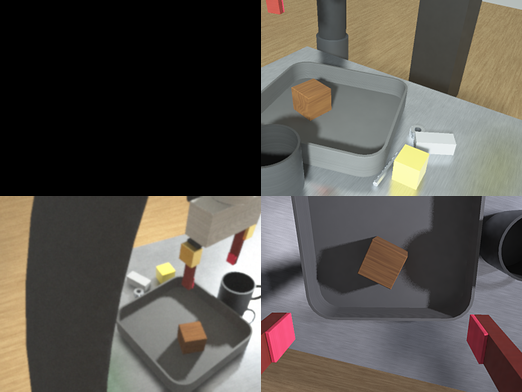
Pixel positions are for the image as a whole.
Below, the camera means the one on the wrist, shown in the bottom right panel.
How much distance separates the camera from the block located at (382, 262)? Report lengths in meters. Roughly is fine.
approximately 0.28 m
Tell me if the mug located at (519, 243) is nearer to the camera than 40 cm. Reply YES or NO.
YES
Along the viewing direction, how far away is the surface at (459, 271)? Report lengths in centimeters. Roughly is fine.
approximately 32 cm
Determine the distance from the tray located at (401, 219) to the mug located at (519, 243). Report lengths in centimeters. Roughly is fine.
approximately 17 cm
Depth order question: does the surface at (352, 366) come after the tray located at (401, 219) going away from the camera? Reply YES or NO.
YES
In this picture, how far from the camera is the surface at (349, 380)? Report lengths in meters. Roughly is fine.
approximately 1.45 m
